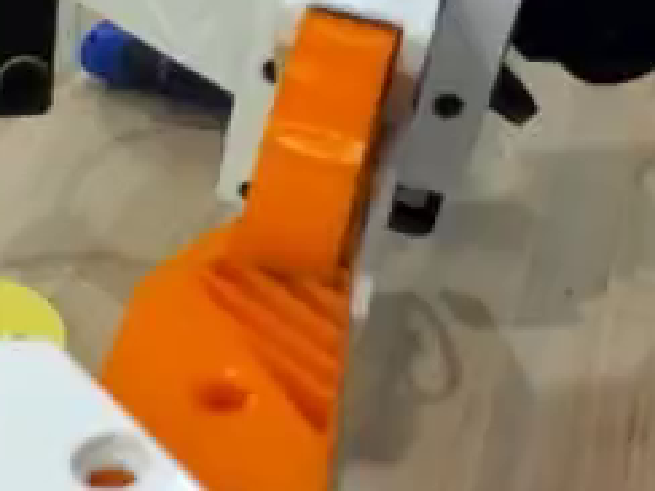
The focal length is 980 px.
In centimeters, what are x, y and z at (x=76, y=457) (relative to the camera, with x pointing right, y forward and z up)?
(-4.0, 15.3, -3.4)

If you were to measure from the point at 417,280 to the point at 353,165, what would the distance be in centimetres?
28.4

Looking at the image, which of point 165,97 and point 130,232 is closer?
point 130,232

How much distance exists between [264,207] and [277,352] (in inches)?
1.17

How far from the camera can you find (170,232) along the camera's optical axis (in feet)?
1.522

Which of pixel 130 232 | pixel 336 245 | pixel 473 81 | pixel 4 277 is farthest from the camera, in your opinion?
pixel 130 232

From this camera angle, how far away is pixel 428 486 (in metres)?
0.363

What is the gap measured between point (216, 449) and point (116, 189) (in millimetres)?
354

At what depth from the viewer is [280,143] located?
0.181 m

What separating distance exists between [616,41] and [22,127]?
32.8 cm

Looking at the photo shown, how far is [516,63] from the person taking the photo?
2.152 ft

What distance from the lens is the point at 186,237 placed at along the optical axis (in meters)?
0.462

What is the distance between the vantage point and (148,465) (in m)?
0.153

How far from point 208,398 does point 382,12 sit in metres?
0.089

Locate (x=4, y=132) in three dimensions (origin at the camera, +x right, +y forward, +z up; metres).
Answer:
(-0.176, 0.515, 0.061)

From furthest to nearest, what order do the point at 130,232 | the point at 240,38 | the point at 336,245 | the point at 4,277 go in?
the point at 130,232 > the point at 4,277 > the point at 240,38 > the point at 336,245

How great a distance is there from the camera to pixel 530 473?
0.374 meters

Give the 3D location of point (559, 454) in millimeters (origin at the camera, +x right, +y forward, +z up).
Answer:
(87, 383, -79)

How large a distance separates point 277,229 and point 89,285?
0.861 ft

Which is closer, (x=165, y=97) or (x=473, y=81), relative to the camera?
(x=473, y=81)

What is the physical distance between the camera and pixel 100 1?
0.319 m

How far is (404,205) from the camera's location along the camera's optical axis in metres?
0.291

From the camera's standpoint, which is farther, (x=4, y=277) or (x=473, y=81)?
(x=4, y=277)
